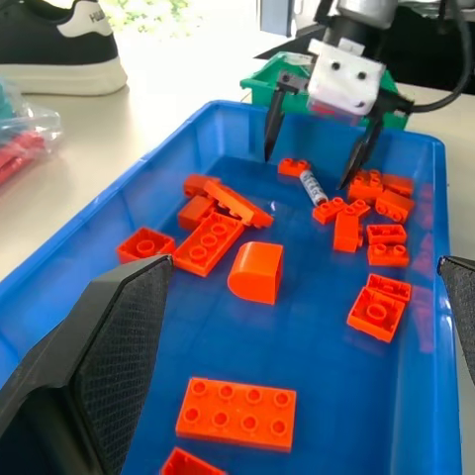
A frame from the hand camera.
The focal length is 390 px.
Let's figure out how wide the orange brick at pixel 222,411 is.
3 cm

